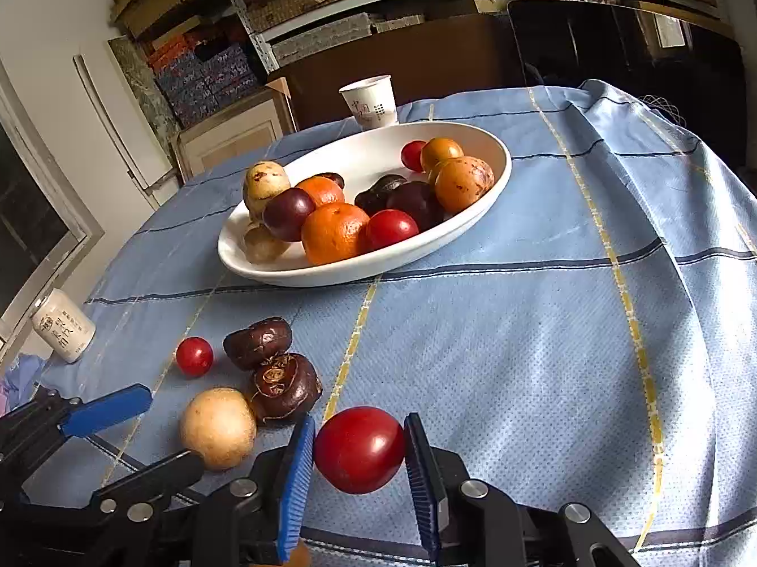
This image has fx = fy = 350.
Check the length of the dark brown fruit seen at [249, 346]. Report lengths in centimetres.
roughly 4.0 centimetres
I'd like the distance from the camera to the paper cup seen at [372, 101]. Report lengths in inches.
roughly 15.1 inches
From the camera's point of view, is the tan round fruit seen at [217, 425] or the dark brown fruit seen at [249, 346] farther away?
the dark brown fruit
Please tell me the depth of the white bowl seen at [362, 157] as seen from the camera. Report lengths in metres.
roughly 0.350 metres
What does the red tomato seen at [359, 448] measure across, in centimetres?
roughly 3.1 centimetres
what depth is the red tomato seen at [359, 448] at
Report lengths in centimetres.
roughly 10.8 centimetres
